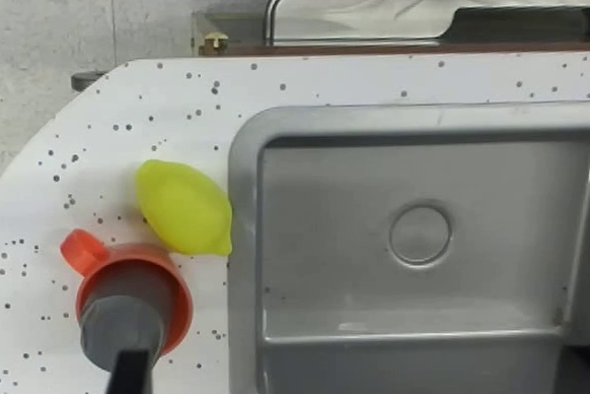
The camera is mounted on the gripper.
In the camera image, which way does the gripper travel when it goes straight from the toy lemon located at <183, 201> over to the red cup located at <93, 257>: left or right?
Left.
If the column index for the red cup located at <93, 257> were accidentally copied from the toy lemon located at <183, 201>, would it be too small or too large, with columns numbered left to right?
Too large.
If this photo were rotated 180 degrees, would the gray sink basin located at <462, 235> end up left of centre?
Yes.
